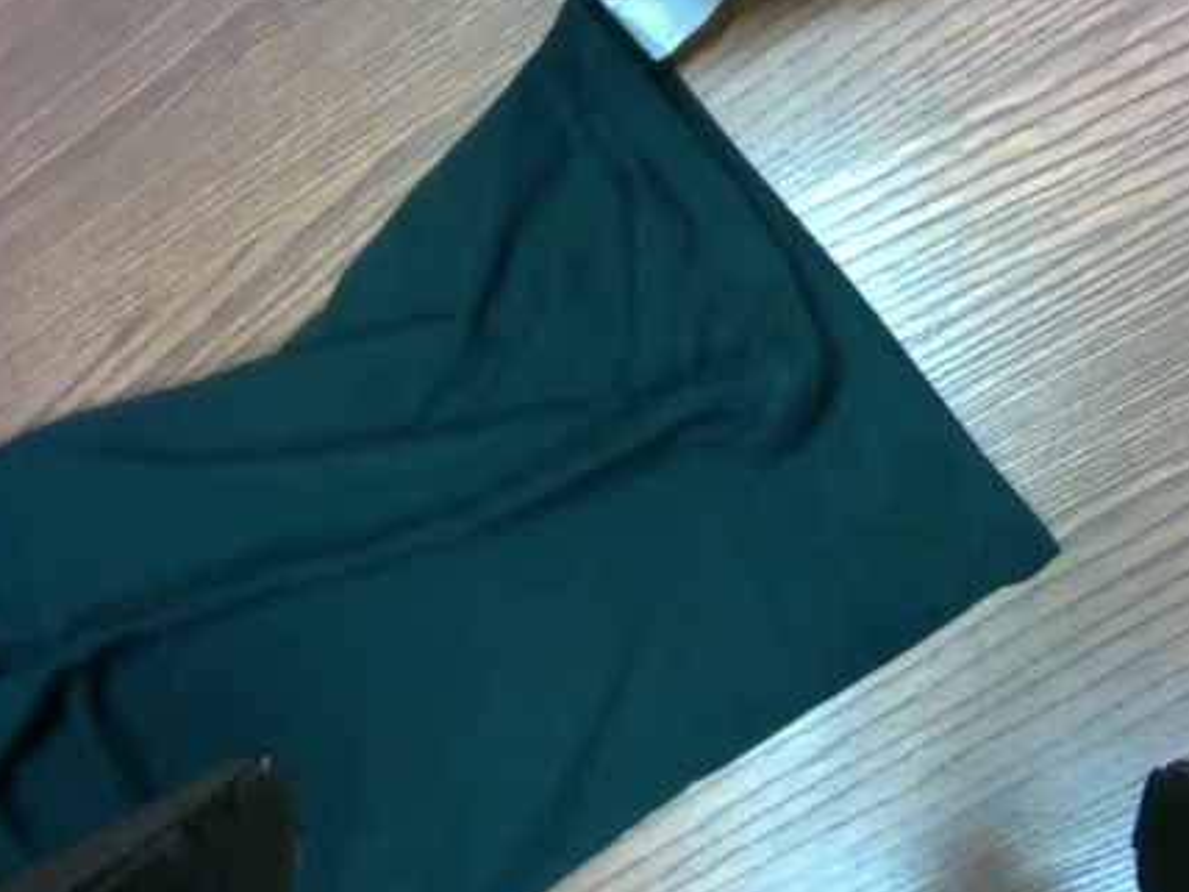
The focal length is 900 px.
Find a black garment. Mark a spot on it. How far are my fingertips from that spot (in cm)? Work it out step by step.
Where the fingertips would meet: pixel (712, 808), depth ≈ 9.5 cm
Black garment: pixel (473, 562), depth ≈ 40.3 cm
Ahead = object depth − fingertip depth = 40.3 − 9.5 = 30.8 cm
Right of the fingertips ≈ -10.7 cm
Down from the fingertips ≈ 0.4 cm
Straight-line distance = √(ahead² + right² + down²) = √(30.8² + (-10.7)² + 0.4²) = 32.6 cm
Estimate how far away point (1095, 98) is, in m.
0.354
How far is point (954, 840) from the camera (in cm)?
36.6
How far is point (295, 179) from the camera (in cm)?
42.2
